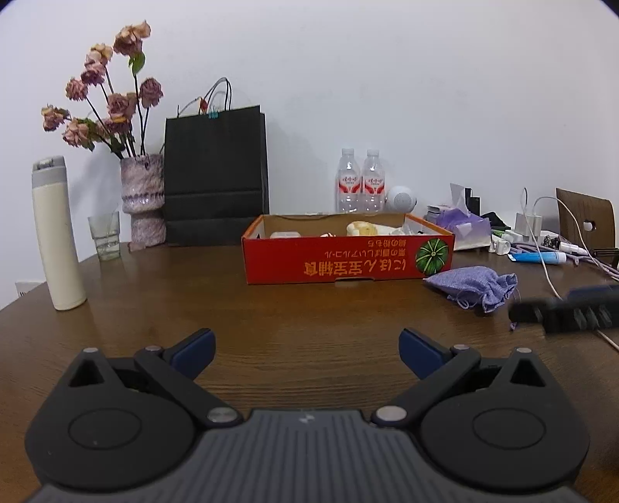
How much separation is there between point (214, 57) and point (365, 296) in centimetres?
75.1

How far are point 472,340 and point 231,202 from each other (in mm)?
564

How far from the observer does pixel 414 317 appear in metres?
0.317

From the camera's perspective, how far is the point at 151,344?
0.872 feet

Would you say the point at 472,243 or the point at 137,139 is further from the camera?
the point at 137,139

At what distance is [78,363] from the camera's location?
6.8 centimetres

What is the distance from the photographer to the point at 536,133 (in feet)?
2.299

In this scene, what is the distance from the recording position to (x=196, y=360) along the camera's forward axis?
11.5 cm

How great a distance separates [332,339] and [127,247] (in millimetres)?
666

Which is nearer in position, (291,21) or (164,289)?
(164,289)

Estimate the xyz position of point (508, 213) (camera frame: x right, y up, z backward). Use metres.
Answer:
(0.668, 0.152, -0.786)

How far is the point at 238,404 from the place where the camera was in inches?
7.68

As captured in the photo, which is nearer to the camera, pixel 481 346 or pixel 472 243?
pixel 481 346

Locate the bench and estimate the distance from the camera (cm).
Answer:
[185, 294], 39.2 cm

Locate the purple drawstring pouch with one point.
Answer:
(474, 286)

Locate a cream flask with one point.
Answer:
(58, 235)

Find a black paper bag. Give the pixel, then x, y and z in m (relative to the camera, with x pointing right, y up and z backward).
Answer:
[216, 177], at (-0.215, 0.190, -0.631)

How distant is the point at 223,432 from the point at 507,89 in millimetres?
1093

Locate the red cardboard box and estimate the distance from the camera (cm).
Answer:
[349, 256], 41.4 cm

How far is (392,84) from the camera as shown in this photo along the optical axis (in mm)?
673

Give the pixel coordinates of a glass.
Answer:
(104, 235)

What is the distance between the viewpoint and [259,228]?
545mm

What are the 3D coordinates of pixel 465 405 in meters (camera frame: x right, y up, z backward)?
(0.039, -0.036, -0.057)
